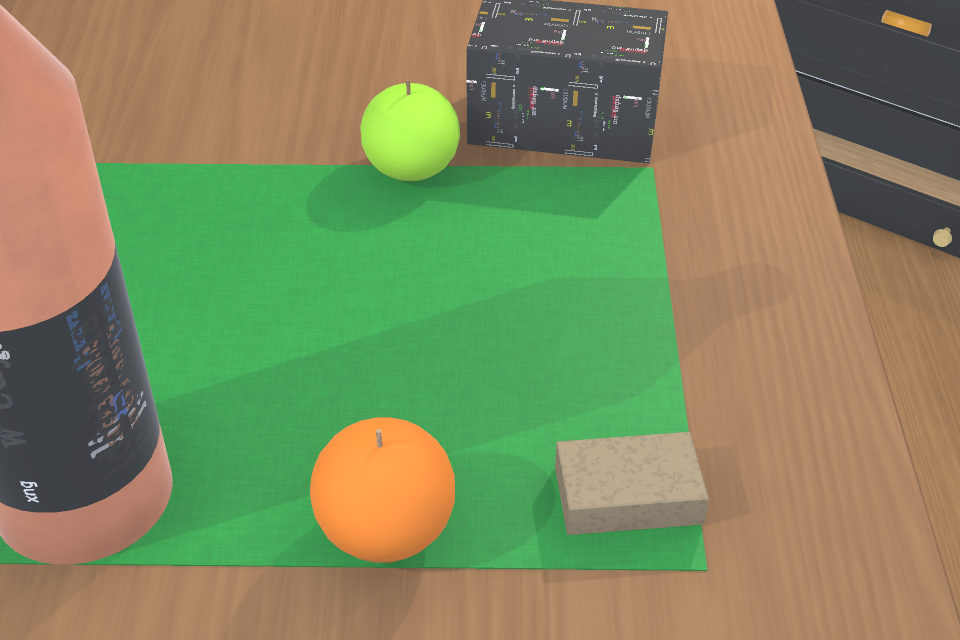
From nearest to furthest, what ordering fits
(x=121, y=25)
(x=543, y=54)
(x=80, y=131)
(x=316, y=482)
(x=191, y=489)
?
(x=80, y=131)
(x=316, y=482)
(x=191, y=489)
(x=543, y=54)
(x=121, y=25)

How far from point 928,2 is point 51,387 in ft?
5.136

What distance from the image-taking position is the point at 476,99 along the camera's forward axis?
2.805ft

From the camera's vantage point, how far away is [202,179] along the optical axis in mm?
853

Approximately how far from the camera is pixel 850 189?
209.0 cm

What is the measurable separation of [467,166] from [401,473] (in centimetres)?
31.1

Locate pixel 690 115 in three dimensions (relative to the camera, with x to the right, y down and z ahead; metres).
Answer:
(0.142, -0.138, 0.905)

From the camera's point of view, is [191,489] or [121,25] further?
[121,25]

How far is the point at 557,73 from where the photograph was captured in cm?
83.1

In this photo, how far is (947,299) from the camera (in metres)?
1.993

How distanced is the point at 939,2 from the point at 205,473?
146.4 cm

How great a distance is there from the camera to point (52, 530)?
0.620 m

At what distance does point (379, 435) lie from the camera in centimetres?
60.4

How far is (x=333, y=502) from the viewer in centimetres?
60.5

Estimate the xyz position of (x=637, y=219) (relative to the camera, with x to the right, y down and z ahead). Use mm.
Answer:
(97, -62, 825)

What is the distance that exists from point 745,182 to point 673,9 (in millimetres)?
210

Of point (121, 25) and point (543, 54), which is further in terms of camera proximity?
point (121, 25)
